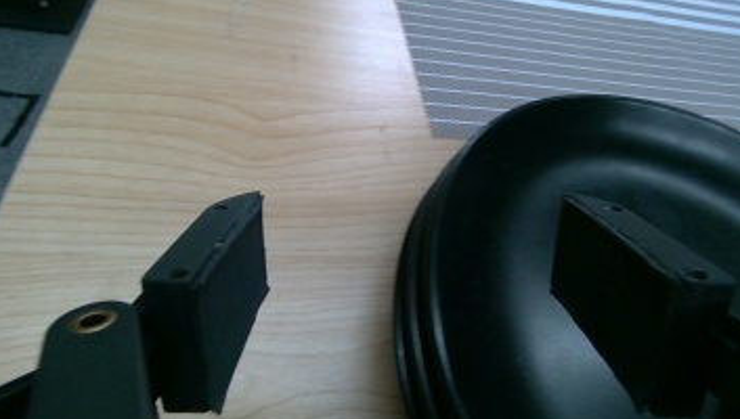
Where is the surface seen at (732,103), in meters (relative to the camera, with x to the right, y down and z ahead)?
(0.255, -0.074, 0.315)

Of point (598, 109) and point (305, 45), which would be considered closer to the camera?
point (598, 109)

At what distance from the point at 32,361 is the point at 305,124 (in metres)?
0.137

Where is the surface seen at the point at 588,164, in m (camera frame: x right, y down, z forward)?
(0.095, -0.020, 0.198)

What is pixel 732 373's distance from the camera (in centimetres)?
6.4

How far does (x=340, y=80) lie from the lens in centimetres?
24.2

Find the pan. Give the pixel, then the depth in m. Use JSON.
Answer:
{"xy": [663, 185], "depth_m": 0.203}

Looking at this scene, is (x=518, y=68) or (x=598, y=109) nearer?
(x=598, y=109)

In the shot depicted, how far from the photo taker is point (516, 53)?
0.965ft

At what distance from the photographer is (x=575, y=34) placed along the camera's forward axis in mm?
326

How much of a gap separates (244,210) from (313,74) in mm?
165

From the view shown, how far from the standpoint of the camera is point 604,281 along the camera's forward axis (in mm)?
84

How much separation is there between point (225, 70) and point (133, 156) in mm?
69

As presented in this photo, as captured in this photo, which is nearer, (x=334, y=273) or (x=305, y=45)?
(x=334, y=273)

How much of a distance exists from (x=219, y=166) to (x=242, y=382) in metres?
0.090

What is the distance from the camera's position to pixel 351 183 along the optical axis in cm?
20.2

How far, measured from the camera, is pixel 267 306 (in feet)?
0.531

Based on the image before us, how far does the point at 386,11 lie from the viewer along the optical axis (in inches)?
11.49
